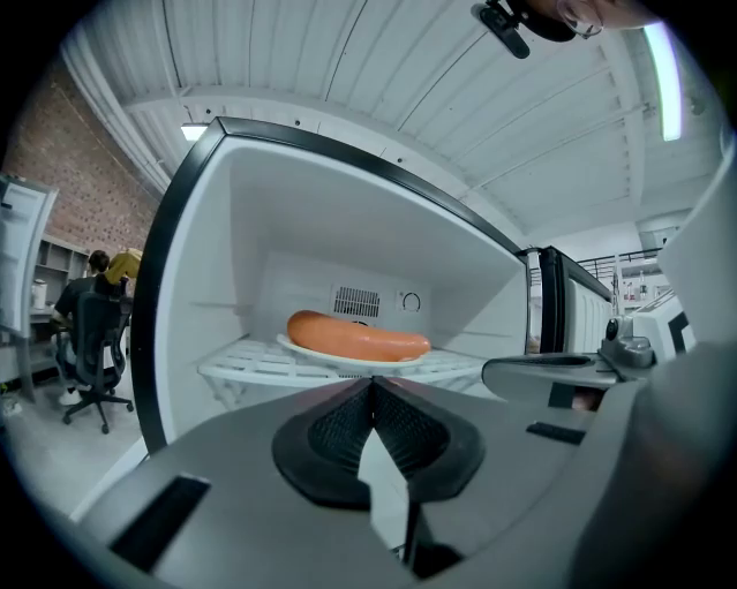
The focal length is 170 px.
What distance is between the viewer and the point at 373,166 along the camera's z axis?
0.374 feet

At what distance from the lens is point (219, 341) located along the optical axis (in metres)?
0.120

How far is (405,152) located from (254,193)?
5.951ft

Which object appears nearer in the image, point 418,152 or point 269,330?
point 269,330

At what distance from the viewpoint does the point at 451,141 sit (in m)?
1.277

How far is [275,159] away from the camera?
0.092 m

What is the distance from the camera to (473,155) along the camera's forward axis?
136.8cm

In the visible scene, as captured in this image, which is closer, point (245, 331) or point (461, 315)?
point (245, 331)

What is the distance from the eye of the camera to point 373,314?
1.077 feet

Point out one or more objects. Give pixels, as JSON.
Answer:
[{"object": "office chair", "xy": [97, 350]}, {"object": "white wire shelf", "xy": [247, 368]}, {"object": "orange sausage", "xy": [356, 337]}]

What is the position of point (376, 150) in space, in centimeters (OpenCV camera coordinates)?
(8.5, -153.5, 153.5)

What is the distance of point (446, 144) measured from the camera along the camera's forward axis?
52.44 inches

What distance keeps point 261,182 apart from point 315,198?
0.045 metres

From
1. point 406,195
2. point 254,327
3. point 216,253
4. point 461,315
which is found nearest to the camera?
point 216,253

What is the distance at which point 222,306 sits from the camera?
11.9 centimetres

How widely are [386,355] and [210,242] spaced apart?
0.555 feet

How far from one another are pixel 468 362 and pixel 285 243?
325 millimetres

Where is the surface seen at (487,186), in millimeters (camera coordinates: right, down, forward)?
(1493, -1366, 1726)
